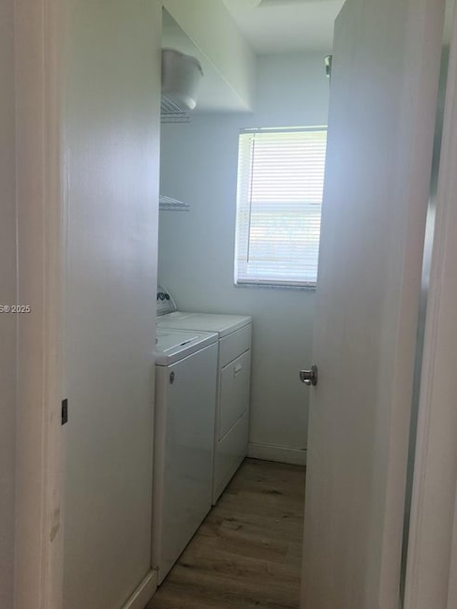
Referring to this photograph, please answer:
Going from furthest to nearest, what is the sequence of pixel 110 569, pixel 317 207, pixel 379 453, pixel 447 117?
pixel 317 207 → pixel 110 569 → pixel 379 453 → pixel 447 117

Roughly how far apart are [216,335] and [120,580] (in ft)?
3.77

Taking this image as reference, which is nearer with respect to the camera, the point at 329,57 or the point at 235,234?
the point at 329,57

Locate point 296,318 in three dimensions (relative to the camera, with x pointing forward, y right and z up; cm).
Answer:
(312, 44, -9)

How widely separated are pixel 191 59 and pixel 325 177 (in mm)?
825

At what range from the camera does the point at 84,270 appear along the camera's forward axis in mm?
1235

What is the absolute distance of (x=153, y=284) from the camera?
1746 millimetres

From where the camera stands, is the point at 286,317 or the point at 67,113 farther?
the point at 286,317

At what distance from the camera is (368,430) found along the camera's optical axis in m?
1.05

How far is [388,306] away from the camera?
961mm

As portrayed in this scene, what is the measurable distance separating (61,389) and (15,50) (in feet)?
2.02

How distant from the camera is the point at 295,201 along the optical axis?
307cm

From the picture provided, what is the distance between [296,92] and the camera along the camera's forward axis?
3001 millimetres

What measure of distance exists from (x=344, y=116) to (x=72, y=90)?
2.40 ft

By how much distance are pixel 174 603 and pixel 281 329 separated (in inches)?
69.2

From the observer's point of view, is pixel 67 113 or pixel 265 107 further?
pixel 265 107

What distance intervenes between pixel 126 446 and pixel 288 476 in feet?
5.59

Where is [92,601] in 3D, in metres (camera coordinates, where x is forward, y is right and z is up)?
(1.39, -0.40, -0.88)

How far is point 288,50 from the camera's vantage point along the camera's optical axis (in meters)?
2.94

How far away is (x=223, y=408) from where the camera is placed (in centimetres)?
256

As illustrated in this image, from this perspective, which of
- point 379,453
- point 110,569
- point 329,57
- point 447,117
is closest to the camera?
point 447,117

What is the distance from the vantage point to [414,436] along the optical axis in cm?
96

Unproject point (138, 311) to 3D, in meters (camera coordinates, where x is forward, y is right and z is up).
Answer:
(1.61, -0.31, -0.02)
